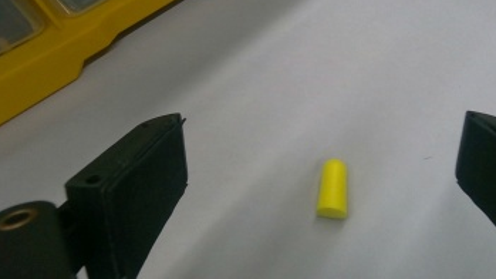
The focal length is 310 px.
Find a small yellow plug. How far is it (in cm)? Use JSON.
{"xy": [333, 188], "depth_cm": 13.0}
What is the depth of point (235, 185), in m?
0.141
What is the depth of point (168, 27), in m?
0.198
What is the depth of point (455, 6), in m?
0.208
